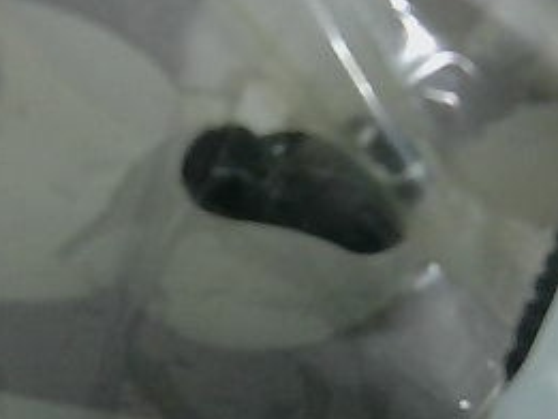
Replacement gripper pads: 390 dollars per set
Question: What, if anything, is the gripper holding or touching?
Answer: No gripper can be clearly made out, so it's not possible to tell whether it is holding or touching anything.

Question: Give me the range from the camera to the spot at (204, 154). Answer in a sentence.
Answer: I'd estimate 0.122 meters.

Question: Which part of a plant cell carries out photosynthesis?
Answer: The chloroplast

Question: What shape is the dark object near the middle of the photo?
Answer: It is an elongated, rounded shape with a notch along its top edge.

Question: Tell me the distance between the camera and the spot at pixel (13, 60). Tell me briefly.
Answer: Maybe 0.114 meters.

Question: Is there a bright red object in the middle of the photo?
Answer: No, there isn't.

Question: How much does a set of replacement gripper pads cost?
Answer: 390 dollars

